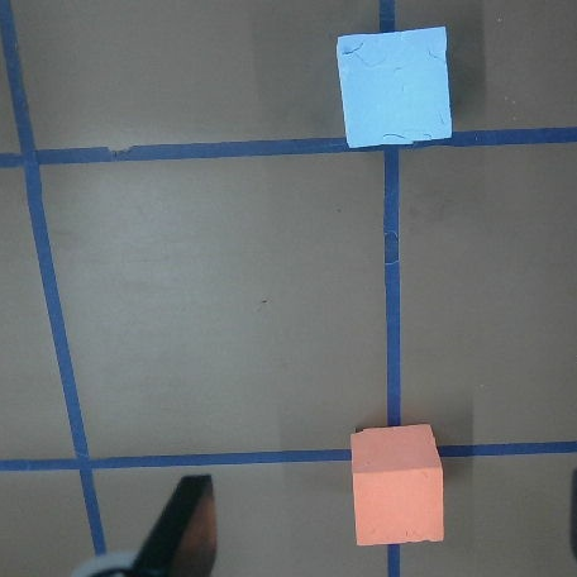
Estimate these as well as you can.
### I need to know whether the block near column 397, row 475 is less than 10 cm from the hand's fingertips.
nope

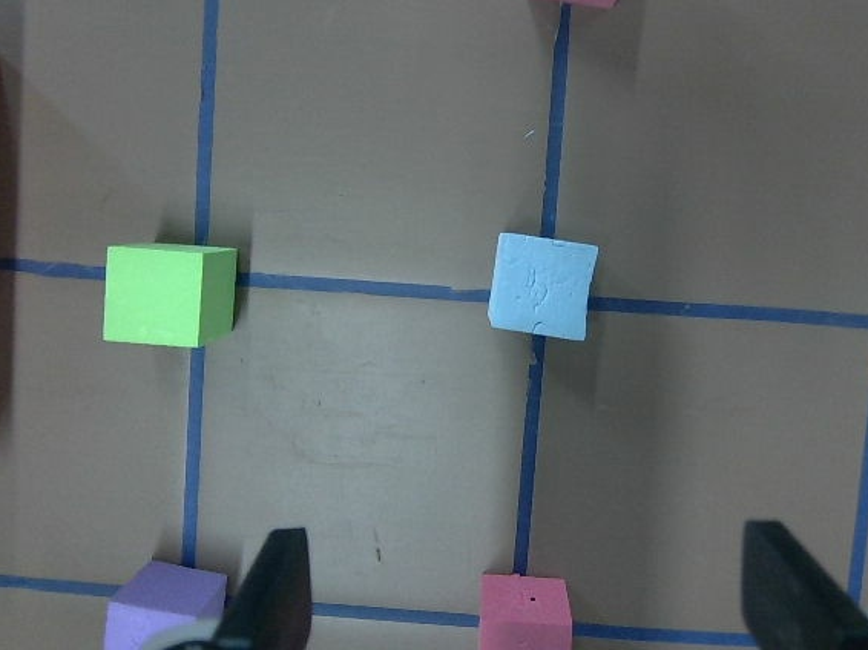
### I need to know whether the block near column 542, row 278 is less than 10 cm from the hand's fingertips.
nope

